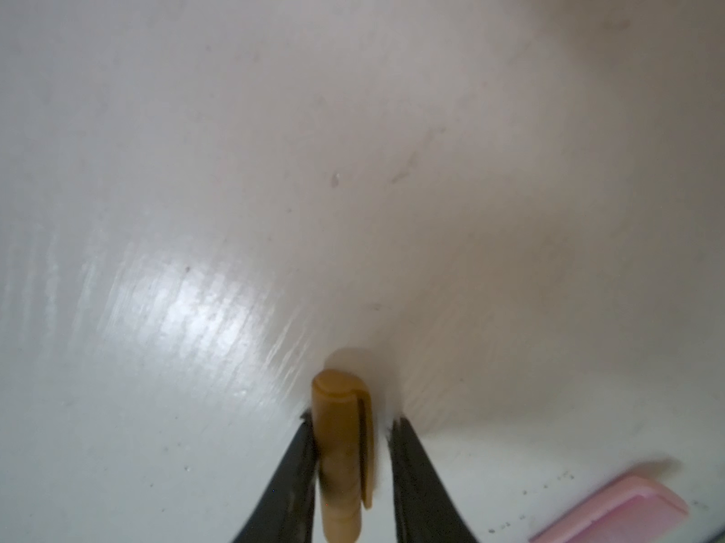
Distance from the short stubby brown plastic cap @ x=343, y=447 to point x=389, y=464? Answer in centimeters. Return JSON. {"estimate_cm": 2.8}
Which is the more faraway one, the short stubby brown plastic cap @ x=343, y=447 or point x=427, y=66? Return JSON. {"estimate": "short stubby brown plastic cap @ x=343, y=447"}
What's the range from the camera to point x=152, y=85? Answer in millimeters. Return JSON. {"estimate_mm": 59}
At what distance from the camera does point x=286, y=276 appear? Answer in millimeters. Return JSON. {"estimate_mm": 77}
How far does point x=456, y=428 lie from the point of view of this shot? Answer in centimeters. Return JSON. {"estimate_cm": 10.1}
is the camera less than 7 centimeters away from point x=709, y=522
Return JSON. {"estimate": false}
